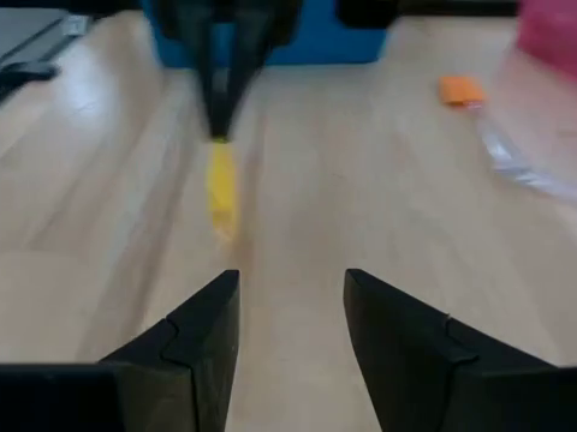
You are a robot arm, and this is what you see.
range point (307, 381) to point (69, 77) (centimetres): 37
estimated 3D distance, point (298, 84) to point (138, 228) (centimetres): 23
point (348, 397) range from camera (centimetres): 16
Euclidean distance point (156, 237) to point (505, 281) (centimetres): 19
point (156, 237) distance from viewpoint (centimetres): 22
